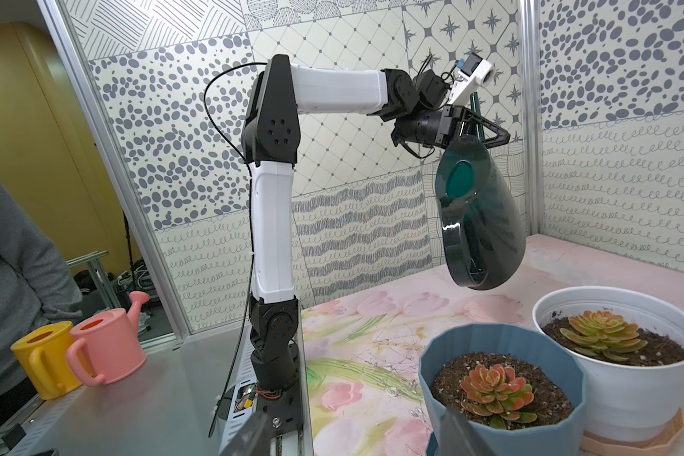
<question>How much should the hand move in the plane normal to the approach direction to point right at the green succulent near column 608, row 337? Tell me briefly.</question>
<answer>It's 0.258 m to the right and 0.114 m down.</answer>
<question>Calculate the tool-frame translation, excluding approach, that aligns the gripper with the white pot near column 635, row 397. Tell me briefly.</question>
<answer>Go 0.248 m to the right and 0.132 m down.</answer>
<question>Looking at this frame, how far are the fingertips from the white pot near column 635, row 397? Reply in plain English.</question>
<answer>Distance from the fingertips to the white pot near column 635, row 397: 0.305 m.</answer>
